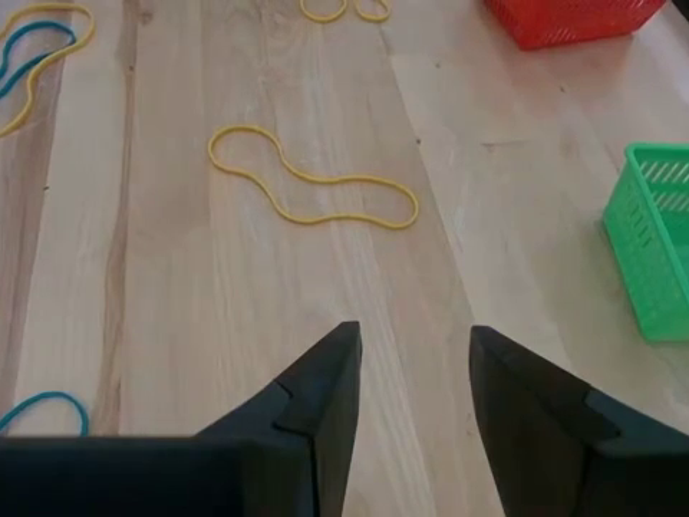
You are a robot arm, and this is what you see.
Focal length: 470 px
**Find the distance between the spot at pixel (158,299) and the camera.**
25.7 cm.

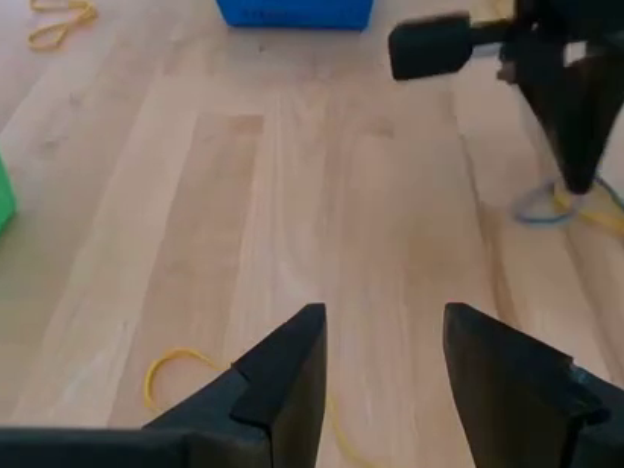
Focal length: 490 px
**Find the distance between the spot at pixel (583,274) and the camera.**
26.2 cm.

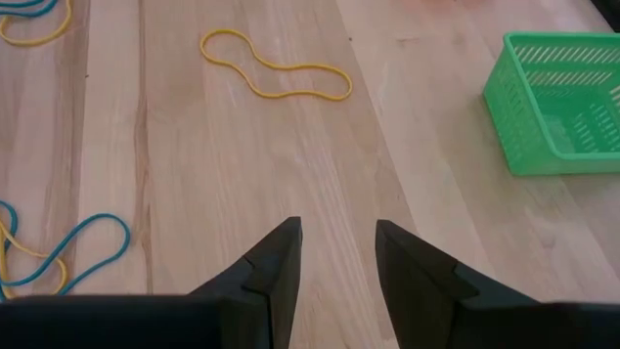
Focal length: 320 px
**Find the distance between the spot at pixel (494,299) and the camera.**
5.7 cm.

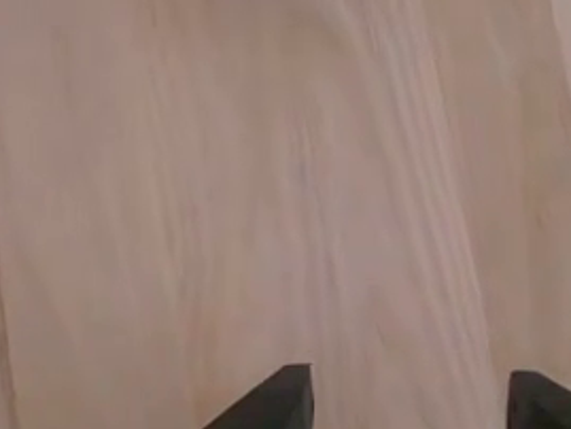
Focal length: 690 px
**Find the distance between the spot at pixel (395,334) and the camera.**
20.8 cm.

